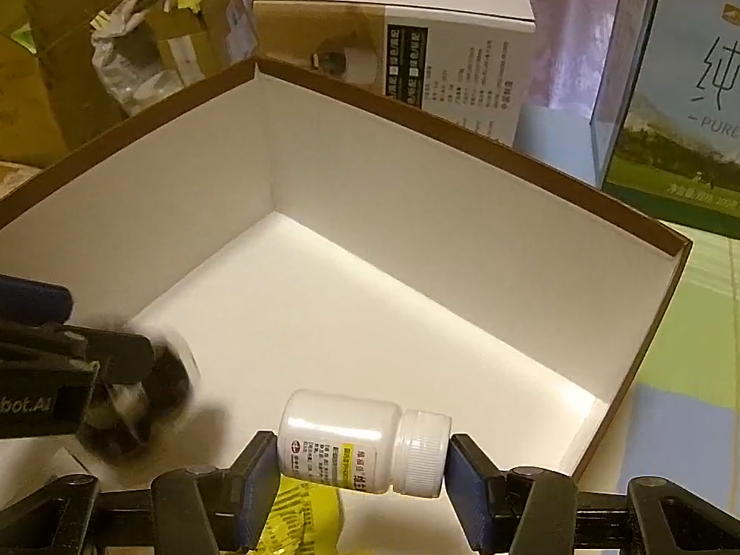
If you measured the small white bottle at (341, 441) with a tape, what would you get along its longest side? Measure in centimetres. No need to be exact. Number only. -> 4
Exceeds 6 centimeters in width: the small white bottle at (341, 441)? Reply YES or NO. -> NO
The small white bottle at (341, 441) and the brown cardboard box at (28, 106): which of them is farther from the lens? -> brown cardboard box
